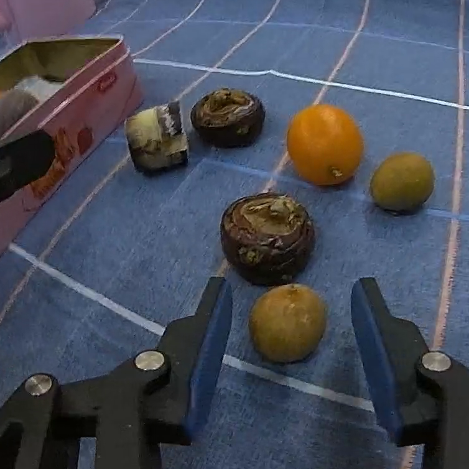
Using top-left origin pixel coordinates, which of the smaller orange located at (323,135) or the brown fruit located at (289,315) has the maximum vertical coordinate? the brown fruit
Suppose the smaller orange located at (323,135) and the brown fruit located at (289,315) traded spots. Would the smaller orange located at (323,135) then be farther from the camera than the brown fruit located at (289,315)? no
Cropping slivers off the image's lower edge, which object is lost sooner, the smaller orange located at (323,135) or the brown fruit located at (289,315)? the brown fruit
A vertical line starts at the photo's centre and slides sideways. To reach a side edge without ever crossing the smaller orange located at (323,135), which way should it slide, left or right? left
